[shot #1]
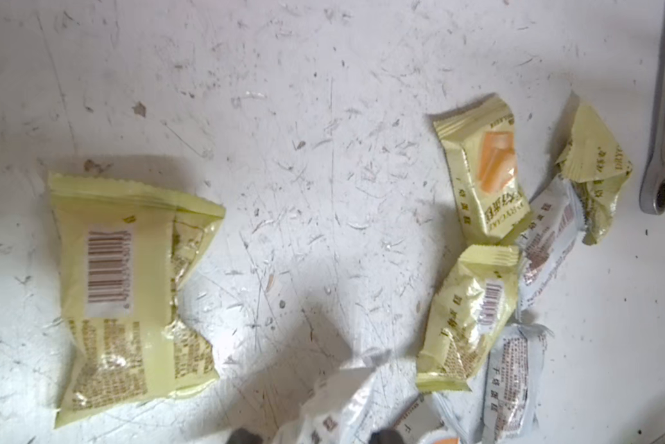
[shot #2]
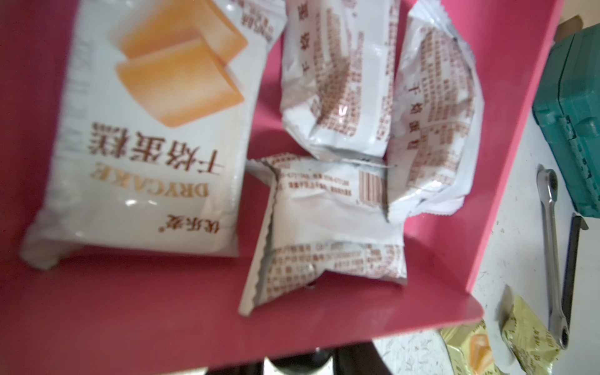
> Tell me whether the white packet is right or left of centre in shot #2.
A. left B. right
A
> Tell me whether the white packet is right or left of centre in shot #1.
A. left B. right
B
